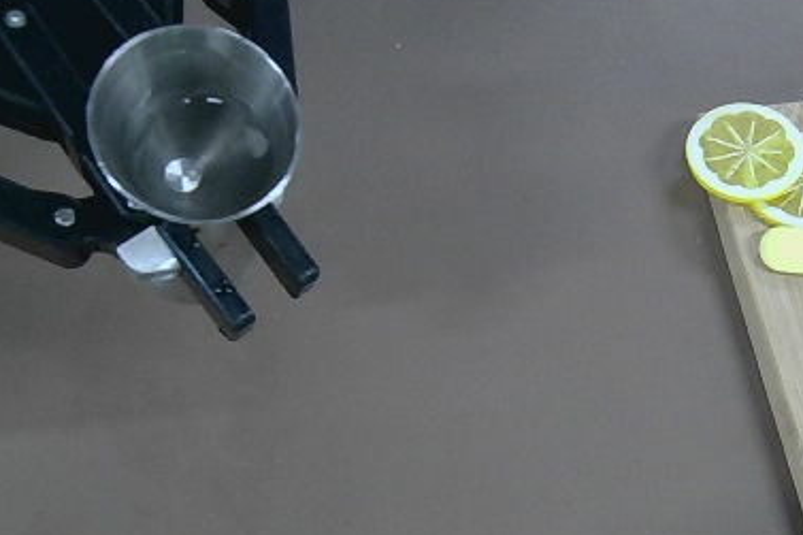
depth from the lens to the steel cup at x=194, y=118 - 25.6 centimeters.
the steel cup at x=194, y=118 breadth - 5.0 centimeters.
